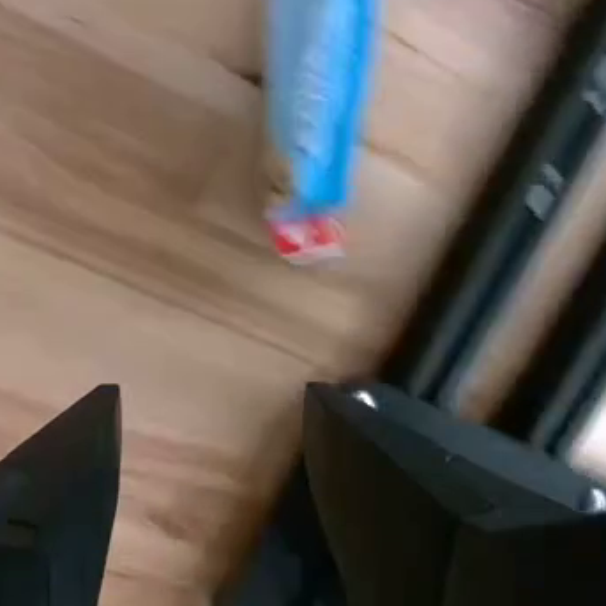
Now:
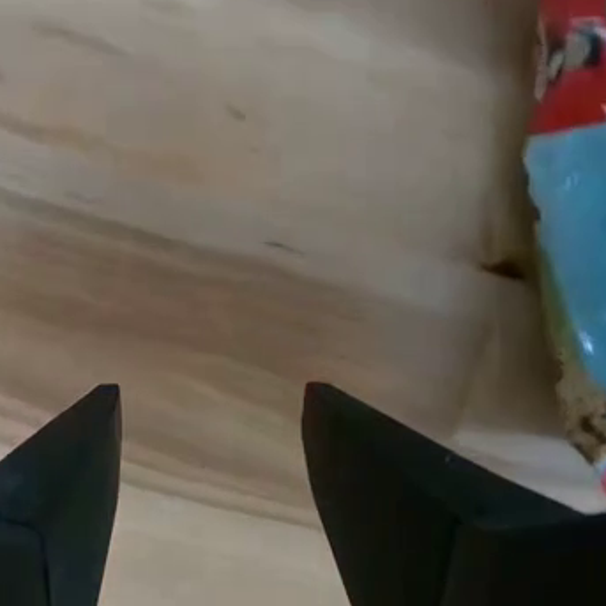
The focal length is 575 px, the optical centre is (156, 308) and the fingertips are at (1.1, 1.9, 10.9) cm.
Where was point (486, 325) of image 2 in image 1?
[233, 121]
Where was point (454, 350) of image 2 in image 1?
[206, 137]
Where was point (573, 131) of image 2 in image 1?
out of view
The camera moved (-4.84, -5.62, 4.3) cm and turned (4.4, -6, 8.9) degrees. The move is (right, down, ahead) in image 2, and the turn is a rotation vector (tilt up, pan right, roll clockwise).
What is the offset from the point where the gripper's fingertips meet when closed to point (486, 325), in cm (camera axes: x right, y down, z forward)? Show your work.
Match in image 1: (233, 121)
Lens distortion: small
Corrected for the turn = (233, 121) rotated by (-4.4, 6, -8.9) degrees = (266, 152)
Parallax in x = 266 - 486 = -220 px
Pixels from centre = 266 - 156 = 110 px
Depth = (focal length × move right - pixels from centre × move ahead) / parallax = (575 × (-4.84) - 110 × 4.3) / (-220) = (-2783 - 473) / (-220) = -3256 / (-220) = 14.8 cm
Right of the camera = (x - centre x) × depth / focal length = (486 - 156) × 14.8 / 575 = 8.5 cm
Down from the camera = (y - centre y) × depth / focal length = (325 - 308) × 14.8 / 575 = 0.4 cm
From the fingertips = (right, down, depth) - fingertips = (8.5, 0.4, 14.8) - (1.1, 1.9, 10.9) = (7.4, -1.5, 3.9) cm
Between the fingers? no
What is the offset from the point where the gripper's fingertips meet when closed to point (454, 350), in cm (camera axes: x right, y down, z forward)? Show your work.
Match in image 1: (206, 137)
Lens distortion: small
Corrected for the turn = (206, 137) rotated by (-4.4, 6, -8.9) degrees = (242, 172)
Parallax in x = 242 - 454 = -212 px
Pixels from centre = 242 - 156 = 86 px
Depth = (focal length × move right - pixels from centre × move ahead) / parallax = (575 × (-4.84) - 86 × 4.3) / (-212) = (-2783 - 369.8) / (-212) = -3152.8 / (-212) = 14.9 cm
Right of the camera = (x - centre x) × depth / focal length = (454 - 156) × 14.9 / 575 = 7.7 cm
Down from the camera = (y - centre y) × depth / focal length = (350 - 308) × 14.9 / 575 = 1.1 cm
From the fingertips = (right, down, depth) - fingertips = (7.7, 1.1, 14.9) - (1.1, 1.9, 10.9) = (6.6, -0.8, 4.0) cm
Between the fingers? no
